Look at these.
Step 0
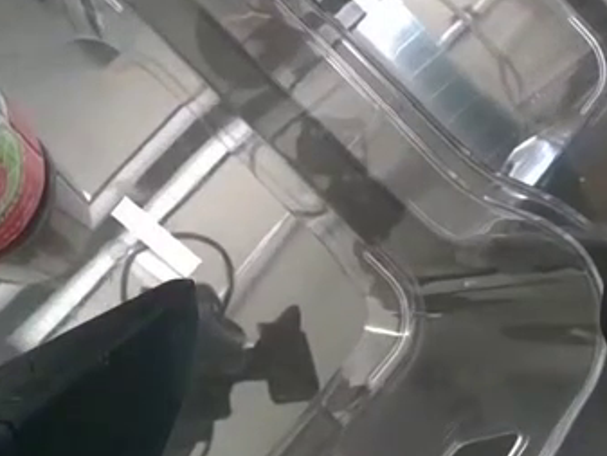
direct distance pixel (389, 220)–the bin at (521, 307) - 8.0 centimetres
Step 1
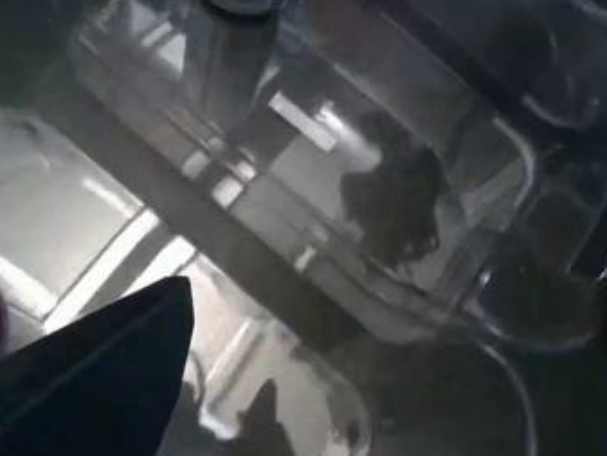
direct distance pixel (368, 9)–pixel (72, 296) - 21.3 centimetres
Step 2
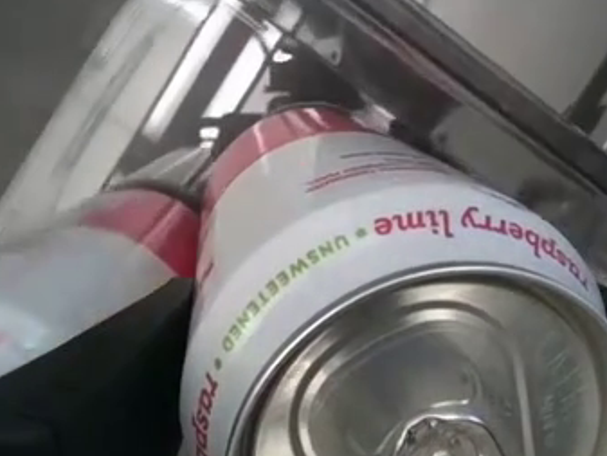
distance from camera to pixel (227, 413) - 7.3 centimetres
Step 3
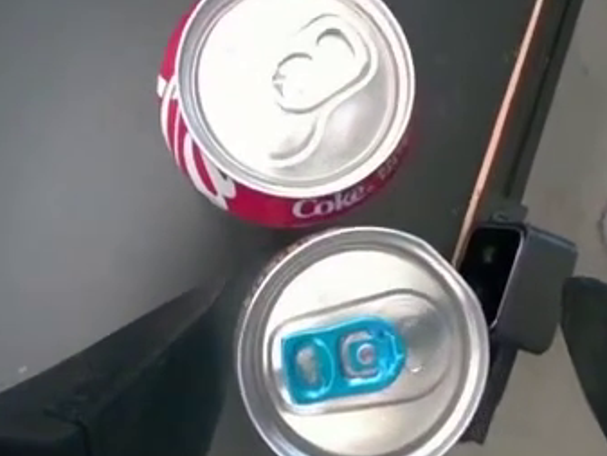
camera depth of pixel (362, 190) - 13.8 centimetres
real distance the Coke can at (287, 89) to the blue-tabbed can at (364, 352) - 5.7 centimetres
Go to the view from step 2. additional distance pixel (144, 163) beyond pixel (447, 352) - 12.9 centimetres
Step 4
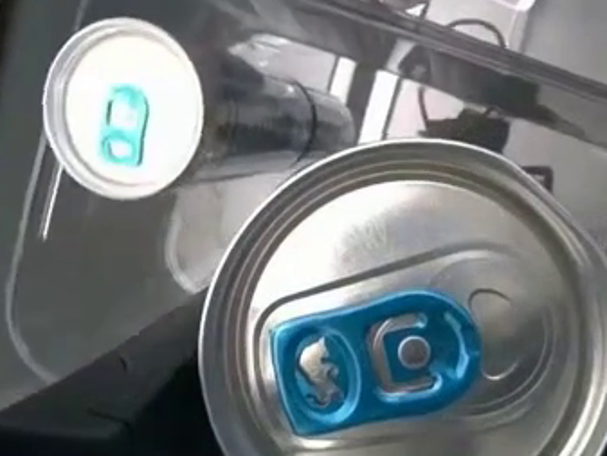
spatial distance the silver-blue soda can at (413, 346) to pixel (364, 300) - 0.9 centimetres
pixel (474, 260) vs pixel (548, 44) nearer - pixel (474, 260)
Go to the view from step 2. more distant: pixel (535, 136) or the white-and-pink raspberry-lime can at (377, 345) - pixel (535, 136)
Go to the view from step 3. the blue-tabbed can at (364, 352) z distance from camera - 11.8 centimetres
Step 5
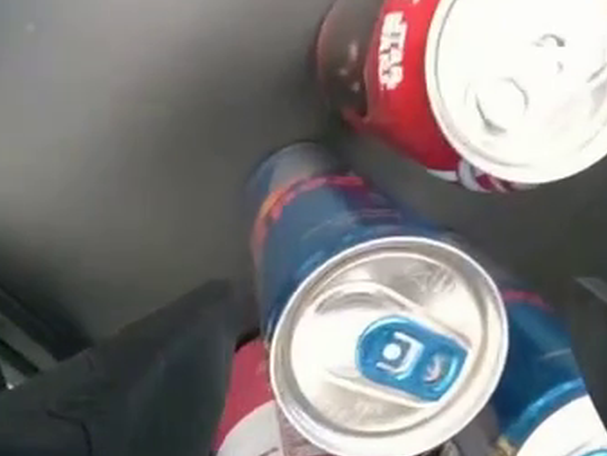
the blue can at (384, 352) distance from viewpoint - 12.6 centimetres
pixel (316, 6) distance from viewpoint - 22.6 centimetres
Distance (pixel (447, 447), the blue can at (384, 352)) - 18.6 centimetres
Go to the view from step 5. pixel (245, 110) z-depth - 23.4 centimetres
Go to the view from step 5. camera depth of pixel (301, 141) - 24.0 centimetres
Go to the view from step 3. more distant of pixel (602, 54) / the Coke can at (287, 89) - pixel (602, 54)
